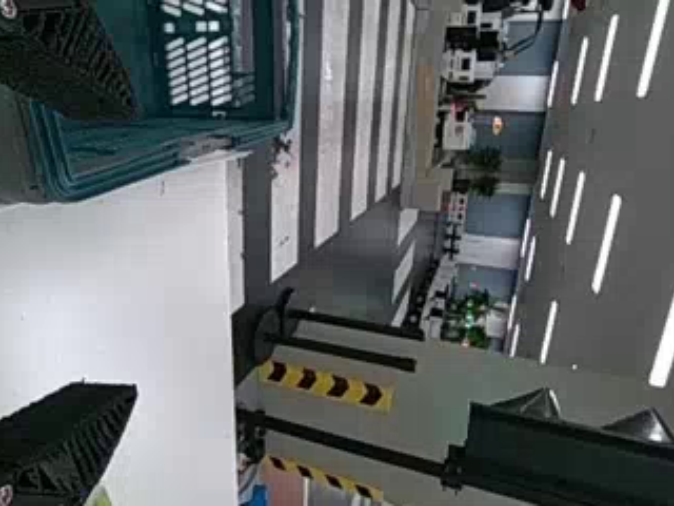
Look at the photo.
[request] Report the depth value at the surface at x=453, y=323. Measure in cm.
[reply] Its depth is about 1079.3 cm.
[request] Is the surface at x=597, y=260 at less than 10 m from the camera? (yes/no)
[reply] yes
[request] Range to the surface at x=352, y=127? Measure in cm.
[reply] 390.5 cm from the camera.
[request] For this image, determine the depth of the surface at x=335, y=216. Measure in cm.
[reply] 379.0 cm from the camera.
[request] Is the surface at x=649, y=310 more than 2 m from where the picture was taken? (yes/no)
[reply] yes
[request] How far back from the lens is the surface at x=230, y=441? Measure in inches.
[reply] It's roughly 30.6 in from the lens.
